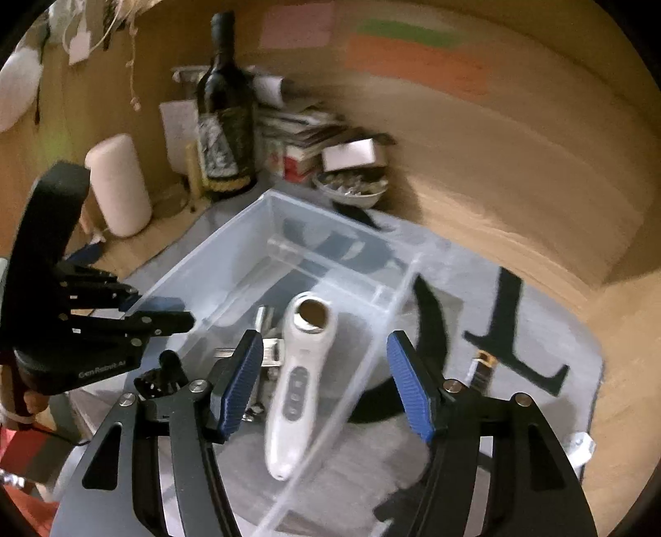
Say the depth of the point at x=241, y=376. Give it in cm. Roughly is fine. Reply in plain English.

Approximately 8cm.

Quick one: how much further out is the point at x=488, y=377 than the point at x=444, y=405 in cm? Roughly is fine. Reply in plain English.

Around 13cm, I think.

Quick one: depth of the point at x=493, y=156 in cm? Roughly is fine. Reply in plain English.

Somewhere near 28cm.

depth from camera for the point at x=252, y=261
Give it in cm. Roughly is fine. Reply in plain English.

Close to 27cm.

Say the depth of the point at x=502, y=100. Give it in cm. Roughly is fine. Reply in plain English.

Somewhere near 22cm.

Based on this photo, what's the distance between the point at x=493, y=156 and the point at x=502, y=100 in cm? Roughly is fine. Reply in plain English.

Estimated: 8cm.

